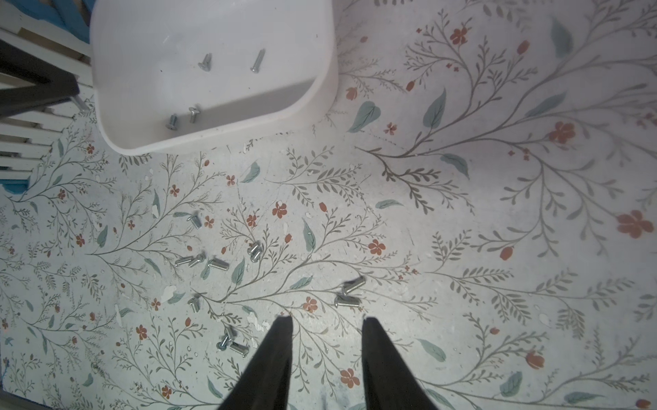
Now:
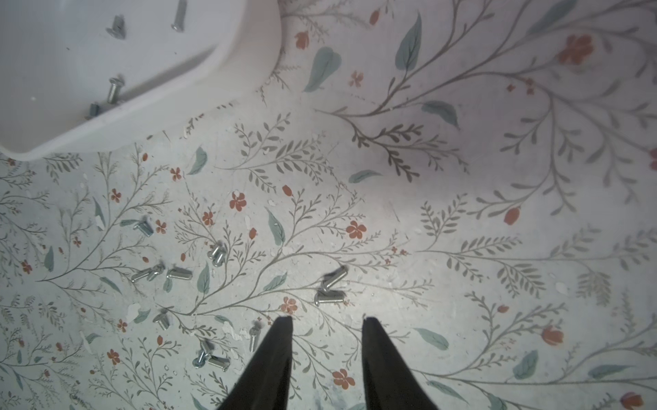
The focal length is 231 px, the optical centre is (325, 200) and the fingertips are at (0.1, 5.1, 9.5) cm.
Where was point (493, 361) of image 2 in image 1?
[483, 377]
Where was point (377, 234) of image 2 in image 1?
[394, 253]
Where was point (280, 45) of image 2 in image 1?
[335, 95]
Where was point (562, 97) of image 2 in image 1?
[550, 165]
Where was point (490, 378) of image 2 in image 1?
[479, 392]
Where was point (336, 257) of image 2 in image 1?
[357, 268]
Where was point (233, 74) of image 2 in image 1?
[302, 116]
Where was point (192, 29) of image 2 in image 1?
[265, 72]
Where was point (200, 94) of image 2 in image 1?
[273, 127]
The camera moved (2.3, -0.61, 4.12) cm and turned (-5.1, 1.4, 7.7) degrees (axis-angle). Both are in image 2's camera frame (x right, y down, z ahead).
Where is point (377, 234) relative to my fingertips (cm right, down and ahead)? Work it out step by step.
Same point in image 1: (394, 253)
Lens distortion: small
Without the rotation = (394, 253) rotated by (5.1, -1.4, -7.7) degrees = (392, 222)
Shift in x = 392 - 377 = 15 px
Pixels from centre = 392 - 325 = 67 px
Depth = (focal length × move right - pixels from centre × move ahead) / shift = (231 × 2.3 - 67 × 4.12) / 15 = (531.3 - 276.04) / 15 = 255.26 / 15 = 17.0 cm
Right of the camera ≈ 3.9 cm
Down from the camera ≈ 2.3 cm
From the fingertips = (right, down, depth) - fingertips = (3.9, 2.3, 17.0) - (0.1, 5.1, 9.5) = (3.8, -2.8, 7.5) cm
Between the fingers? no
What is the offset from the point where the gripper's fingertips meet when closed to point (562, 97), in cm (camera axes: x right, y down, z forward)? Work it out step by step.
Same point in image 1: (550, 165)
Lens distortion: small
Without the rotation = (550, 165) rotated by (5.1, -1.4, -7.7) degrees = (536, 115)
Shift in x = 536 - 562 = -26 px
Pixels from centre = 536 - 325 = 211 px
Depth = (focal length × move right - pixels from centre × move ahead) / shift = (231 × 2.3 - 211 × 4.12) / (-26) = (531.3 - 869.32) / (-26) = -338.02 / (-26) = 13.0 cm
Right of the camera ≈ 13.4 cm
Down from the camera ≈ -5.5 cm
From the fingertips = (right, down, depth) - fingertips = (13.4, -5.5, 13.0) - (0.1, 5.1, 9.5) = (13.3, -10.6, 3.5) cm
Between the fingers? no
